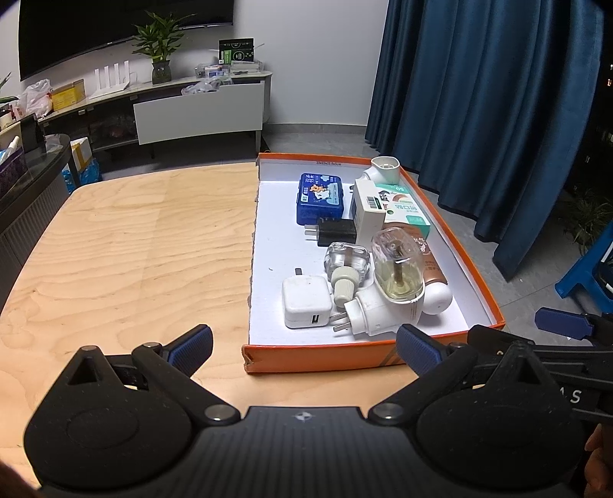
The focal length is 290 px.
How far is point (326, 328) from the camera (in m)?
0.251
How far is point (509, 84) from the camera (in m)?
0.729
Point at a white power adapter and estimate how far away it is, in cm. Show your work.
Location: (305, 296)
Edge pixels: (305, 275), (309, 327)
Apparent span = sqrt((309 - 305)**2 + (327 - 275)**2) = 52 px
True span ~ 4.6 cm
Depth = focal length * true span / apparent span = 290 * 4.6 / 52 = 25.7 cm
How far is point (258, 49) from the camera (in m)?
1.296
